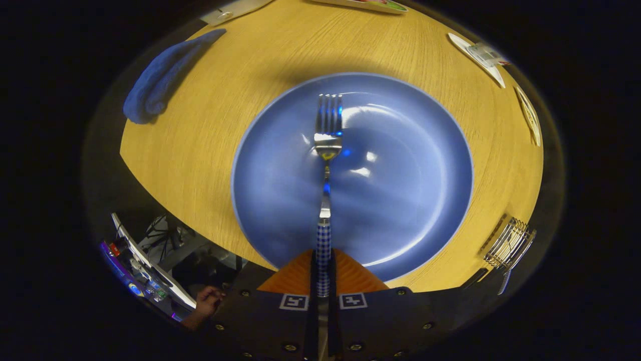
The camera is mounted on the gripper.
Prompt: depth from camera for pixel (412, 258)
Options: 28 cm | 58 cm | 13 cm | 6 cm
Response: 13 cm

Prompt: depth from camera for pixel (222, 139)
Options: 9 cm | 6 cm | 22 cm | 14 cm
Response: 14 cm

Prompt: depth from camera for pixel (238, 176)
Options: 70 cm | 11 cm | 21 cm | 38 cm
Response: 11 cm

Prompt: depth from camera for pixel (357, 300)
Options: 27 cm | 6 cm | 13 cm | 3 cm
Response: 6 cm

Prompt: depth from camera for pixel (224, 187)
Options: 4 cm | 15 cm | 6 cm | 10 cm
Response: 15 cm

Prompt: depth from camera for pixel (302, 175)
Options: 19 cm | 13 cm
Response: 13 cm

